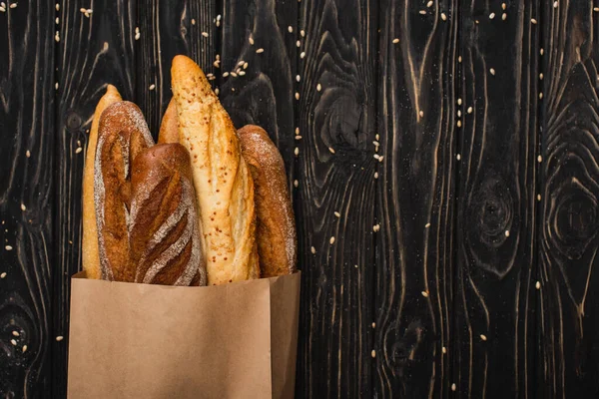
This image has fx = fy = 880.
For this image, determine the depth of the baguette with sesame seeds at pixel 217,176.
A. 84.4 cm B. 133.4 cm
A

